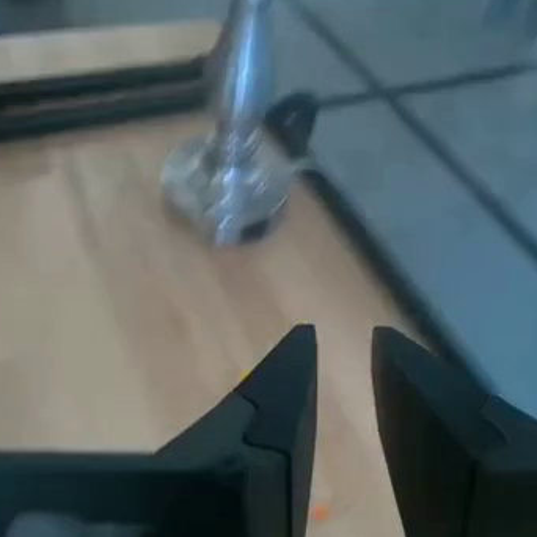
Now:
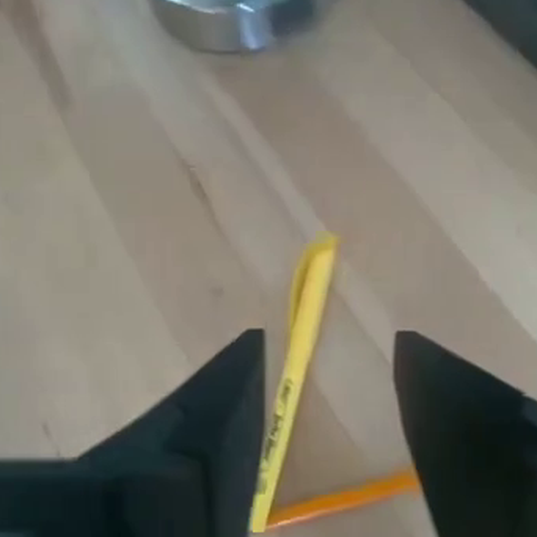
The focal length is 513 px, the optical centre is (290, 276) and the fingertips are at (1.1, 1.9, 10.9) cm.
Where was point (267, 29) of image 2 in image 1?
[237, 239]
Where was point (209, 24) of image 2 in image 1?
[202, 228]
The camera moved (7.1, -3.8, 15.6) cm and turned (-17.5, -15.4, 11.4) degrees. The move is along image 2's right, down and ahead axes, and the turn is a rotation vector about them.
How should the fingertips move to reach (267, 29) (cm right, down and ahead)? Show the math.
Match in image 1: (237, 239)
Lens distortion: small
With the camera's turn undone = (237, 239) rotated by (17.5, 15.4, -11.4) degrees = (354, 70)
Disparity in x = 354 - 267 = 87 px
Pixels from centre = 354 - 290 = 64 px
Depth = (focal length * move right - pixels from centre * move ahead) / disparity = (513 * 7.1 - 64 * 15.6) / 87 = (3642.3 - 998.4) / 87 = 2643.9 / 87 = 30.4 cm
Right of the camera = (x - centre x) * depth / focal length = (267 - 290) * 30.4 / 513 = -1.4 cm
Down from the camera = (y - centre y) * depth / focal length = (29 - 276) * 30.4 / 513 = -14.6 cm
From the fingertips = (right, down, depth) - fingertips = (-1.4, -14.6, 30.4) - (1.1, 1.9, 10.9) = (-2.5, -16.5, 19.5) cm
Between the fingers? no
